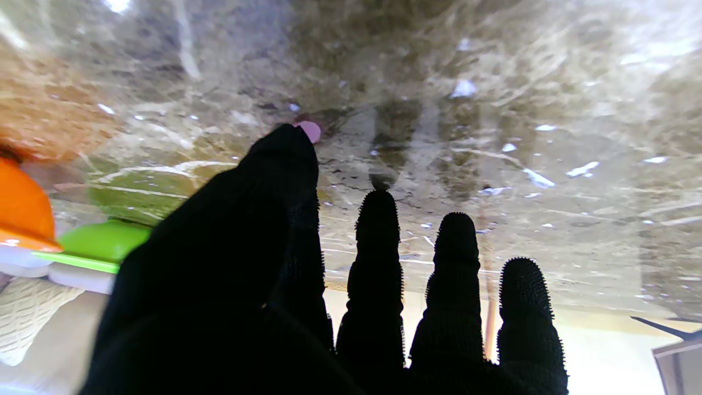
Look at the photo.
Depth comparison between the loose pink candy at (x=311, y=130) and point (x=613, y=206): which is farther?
Point (x=613, y=206)
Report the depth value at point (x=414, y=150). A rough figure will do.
4 in
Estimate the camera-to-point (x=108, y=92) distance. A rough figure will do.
4 in
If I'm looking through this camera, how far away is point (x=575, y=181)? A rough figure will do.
5 in
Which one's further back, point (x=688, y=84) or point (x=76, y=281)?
Point (x=76, y=281)
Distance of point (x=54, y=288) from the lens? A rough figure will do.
27 in
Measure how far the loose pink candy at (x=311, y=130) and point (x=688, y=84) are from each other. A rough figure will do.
4 in
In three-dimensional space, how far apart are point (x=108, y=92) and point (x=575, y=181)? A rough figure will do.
7 in
